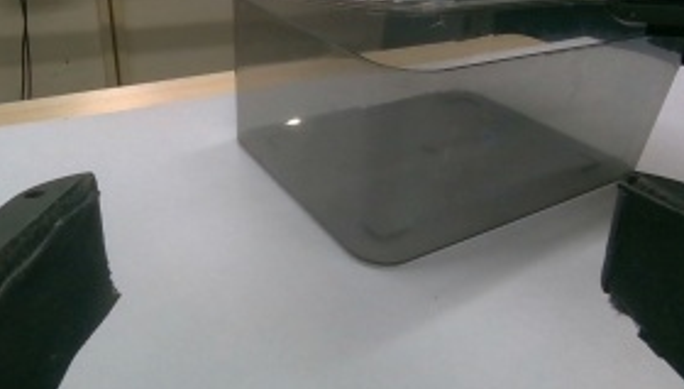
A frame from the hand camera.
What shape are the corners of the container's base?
The corners of the base are rounded.
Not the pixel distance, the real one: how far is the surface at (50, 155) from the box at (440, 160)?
235 millimeters.
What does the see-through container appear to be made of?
It appears to be made of tinted, transparent plastic.
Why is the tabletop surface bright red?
The tabletop surface isn't red; it is white or pale grey.
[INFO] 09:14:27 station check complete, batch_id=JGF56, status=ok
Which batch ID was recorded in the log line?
JGF56
